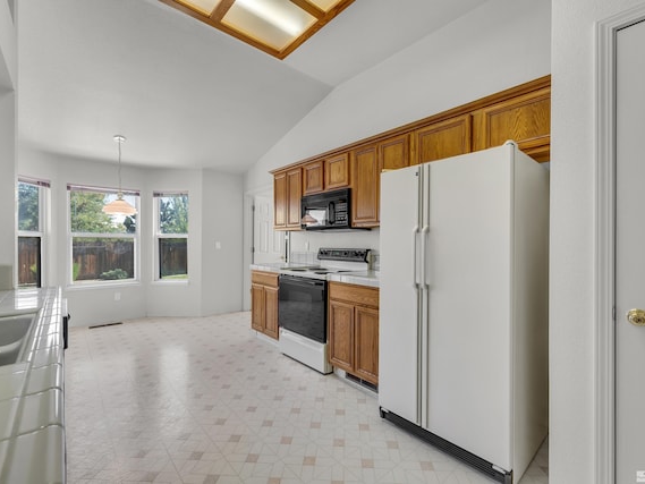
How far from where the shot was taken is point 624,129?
1.26 metres

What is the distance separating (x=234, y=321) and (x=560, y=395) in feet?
14.2

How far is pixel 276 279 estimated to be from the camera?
3711 millimetres

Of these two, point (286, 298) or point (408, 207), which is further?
point (286, 298)

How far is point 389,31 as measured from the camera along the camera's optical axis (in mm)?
2687

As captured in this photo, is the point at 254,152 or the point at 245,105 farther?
the point at 254,152

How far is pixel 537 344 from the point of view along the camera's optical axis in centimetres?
181

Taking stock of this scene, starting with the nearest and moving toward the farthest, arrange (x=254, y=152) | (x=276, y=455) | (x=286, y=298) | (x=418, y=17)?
(x=276, y=455)
(x=418, y=17)
(x=286, y=298)
(x=254, y=152)

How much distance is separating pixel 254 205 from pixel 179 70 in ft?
9.24

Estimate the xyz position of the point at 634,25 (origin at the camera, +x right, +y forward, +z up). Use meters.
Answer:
(1.23, 1.25, 0.86)

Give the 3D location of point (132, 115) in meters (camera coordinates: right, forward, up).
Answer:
(-2.14, 3.52, 1.43)

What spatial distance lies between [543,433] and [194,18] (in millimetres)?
3831

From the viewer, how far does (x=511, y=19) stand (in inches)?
87.0

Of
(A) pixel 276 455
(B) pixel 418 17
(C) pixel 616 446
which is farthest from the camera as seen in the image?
(B) pixel 418 17

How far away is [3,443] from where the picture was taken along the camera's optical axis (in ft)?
1.51

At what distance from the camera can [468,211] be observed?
1.76 metres

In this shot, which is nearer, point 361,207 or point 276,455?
point 276,455

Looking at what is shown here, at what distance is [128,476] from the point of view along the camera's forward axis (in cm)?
166

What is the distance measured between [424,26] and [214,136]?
2.82m

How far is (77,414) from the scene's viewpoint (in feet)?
7.38

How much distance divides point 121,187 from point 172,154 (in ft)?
3.85

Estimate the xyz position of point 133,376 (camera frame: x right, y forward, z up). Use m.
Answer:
(-1.76, 2.90, -1.25)

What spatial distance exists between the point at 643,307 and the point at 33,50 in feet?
14.0
